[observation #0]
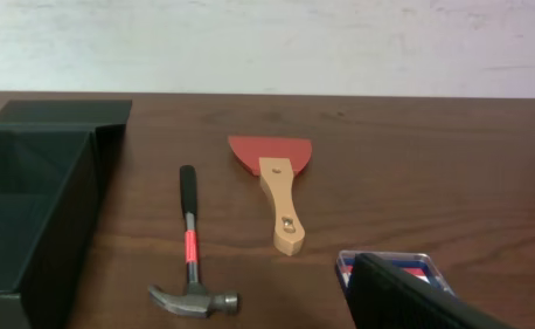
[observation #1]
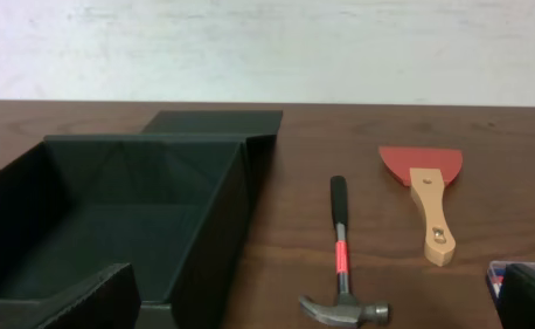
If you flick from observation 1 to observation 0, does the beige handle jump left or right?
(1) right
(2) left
2

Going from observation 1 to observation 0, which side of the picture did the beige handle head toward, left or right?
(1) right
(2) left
2

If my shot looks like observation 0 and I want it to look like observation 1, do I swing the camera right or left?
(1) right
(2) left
2

